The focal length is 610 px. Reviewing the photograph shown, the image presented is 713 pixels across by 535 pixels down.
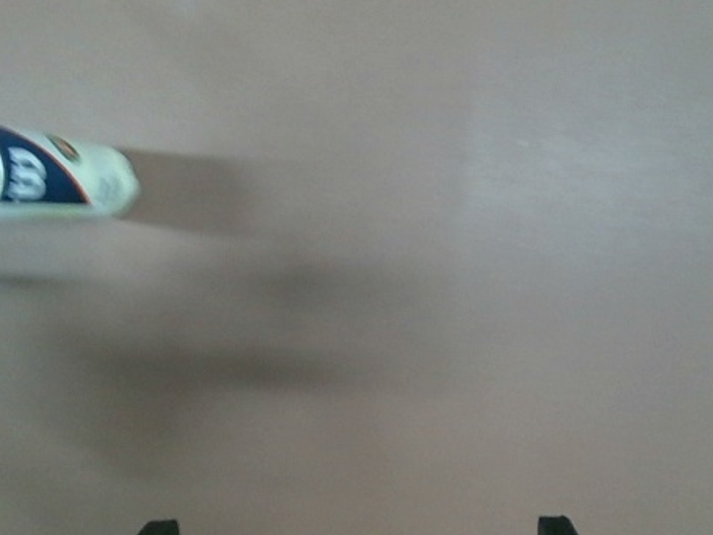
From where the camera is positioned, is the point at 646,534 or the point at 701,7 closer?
the point at 701,7

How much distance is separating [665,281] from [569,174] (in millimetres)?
142

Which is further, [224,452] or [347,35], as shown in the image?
[224,452]

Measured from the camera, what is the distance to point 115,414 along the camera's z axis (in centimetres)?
67.7

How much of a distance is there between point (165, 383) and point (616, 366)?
47.6 centimetres

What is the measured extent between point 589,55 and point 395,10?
0.190 metres

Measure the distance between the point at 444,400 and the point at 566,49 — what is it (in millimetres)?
364

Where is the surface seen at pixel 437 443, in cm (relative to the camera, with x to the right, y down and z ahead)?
(8.6, 18.5, 62.4)

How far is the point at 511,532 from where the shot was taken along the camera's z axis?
620mm

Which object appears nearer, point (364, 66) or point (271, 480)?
point (364, 66)

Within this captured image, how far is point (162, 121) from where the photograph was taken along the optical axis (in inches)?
25.23

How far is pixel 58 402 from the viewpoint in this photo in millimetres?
686

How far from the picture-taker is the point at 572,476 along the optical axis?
1.986ft

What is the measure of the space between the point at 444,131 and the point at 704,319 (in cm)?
31.7

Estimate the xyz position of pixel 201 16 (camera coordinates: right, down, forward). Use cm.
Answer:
(-15.2, -24.7, 62.6)

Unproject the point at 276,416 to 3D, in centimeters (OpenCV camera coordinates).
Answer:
(-8.5, 16.0, 64.9)

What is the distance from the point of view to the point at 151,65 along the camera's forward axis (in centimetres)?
63.7

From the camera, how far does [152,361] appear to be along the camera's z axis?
665 millimetres

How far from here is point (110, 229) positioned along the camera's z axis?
0.661 meters

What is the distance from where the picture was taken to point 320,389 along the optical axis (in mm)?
639

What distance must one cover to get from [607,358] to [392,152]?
11.73 inches
